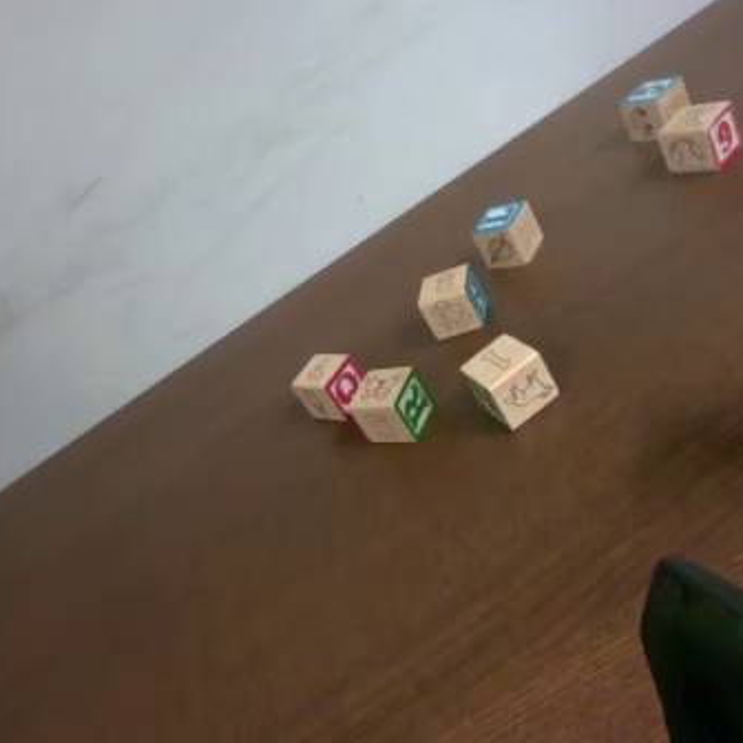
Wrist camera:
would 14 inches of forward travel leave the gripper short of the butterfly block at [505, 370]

No.

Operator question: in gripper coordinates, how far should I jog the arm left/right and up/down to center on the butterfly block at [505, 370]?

Move the gripper 0.099 meters to the right and 0.089 meters down.

